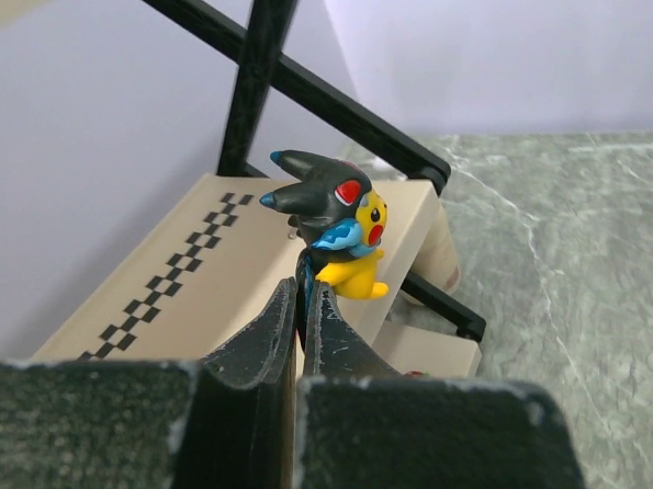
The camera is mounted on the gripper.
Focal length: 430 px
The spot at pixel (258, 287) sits 28.5 centimeters from the camera.
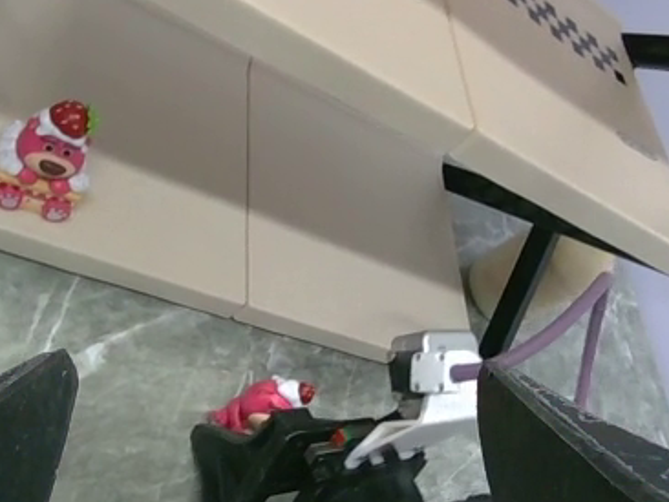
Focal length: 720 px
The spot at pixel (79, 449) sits 38.9 centimeters from the camera.
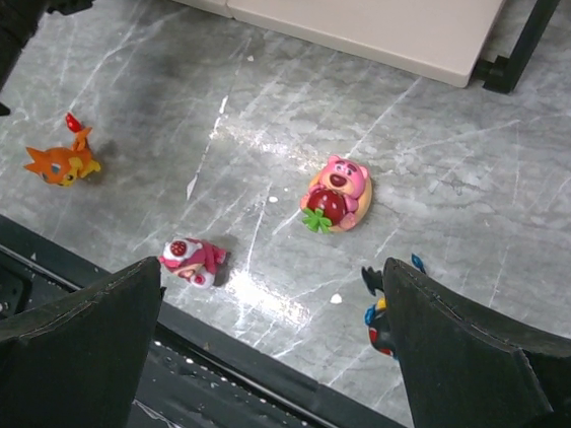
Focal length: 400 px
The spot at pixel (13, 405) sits 6.9 centimeters from the camera.
